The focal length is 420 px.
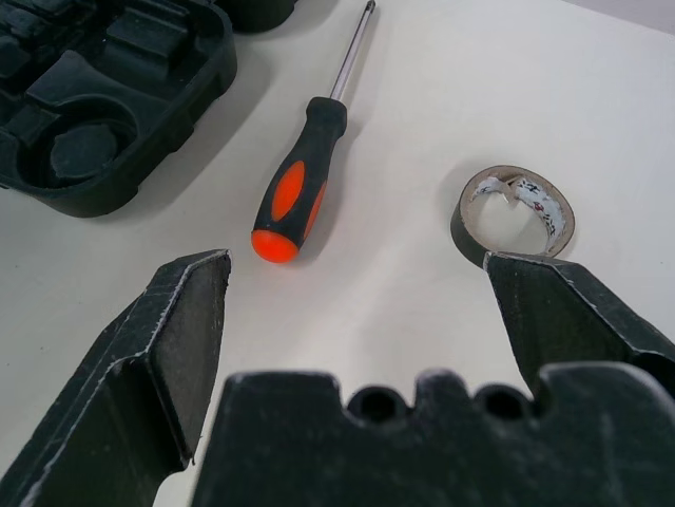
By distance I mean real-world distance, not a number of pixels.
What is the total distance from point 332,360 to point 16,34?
0.828ft

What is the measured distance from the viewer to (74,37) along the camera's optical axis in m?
0.24

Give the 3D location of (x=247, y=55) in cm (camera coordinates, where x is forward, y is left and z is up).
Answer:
(25.0, 5.2, 11.8)

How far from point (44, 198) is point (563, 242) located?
0.752ft

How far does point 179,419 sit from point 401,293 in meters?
0.14

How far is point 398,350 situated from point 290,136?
12.6 centimetres

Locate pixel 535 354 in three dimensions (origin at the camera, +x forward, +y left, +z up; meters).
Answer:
(0.083, -0.040, -0.020)

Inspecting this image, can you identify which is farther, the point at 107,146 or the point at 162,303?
the point at 107,146

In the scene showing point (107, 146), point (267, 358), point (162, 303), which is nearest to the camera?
point (162, 303)

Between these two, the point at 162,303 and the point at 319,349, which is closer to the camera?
the point at 162,303

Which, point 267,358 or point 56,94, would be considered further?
point 56,94

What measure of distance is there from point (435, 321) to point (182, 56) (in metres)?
0.20

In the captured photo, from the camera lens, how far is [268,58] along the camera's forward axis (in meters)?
0.25

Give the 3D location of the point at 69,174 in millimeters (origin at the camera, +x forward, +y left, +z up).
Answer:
(199, 127, 37)

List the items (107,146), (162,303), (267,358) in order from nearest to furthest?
(162,303), (267,358), (107,146)

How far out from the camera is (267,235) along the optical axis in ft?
0.61

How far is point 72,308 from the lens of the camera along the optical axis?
185mm

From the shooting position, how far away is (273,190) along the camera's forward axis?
19.4 cm

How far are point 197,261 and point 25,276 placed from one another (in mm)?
160

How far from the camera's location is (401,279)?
0.19 metres

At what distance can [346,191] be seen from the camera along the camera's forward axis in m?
0.21

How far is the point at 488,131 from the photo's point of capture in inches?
8.81

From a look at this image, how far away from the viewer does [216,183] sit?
21.0cm
